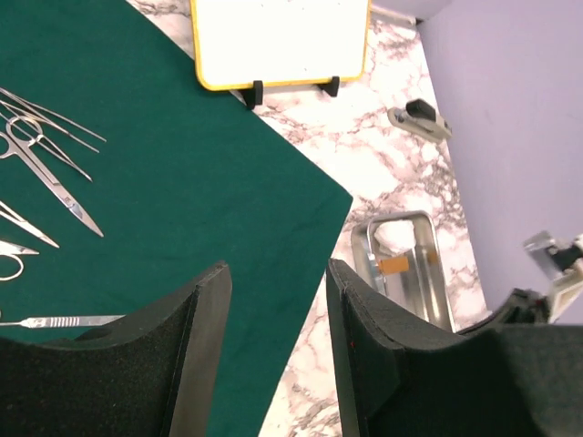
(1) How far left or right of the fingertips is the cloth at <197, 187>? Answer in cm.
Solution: 10.7 centimetres to the left
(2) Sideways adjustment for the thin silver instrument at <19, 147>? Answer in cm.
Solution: 25.0 centimetres to the left
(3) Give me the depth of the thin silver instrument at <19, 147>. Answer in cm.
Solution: Approx. 33.2 centimetres
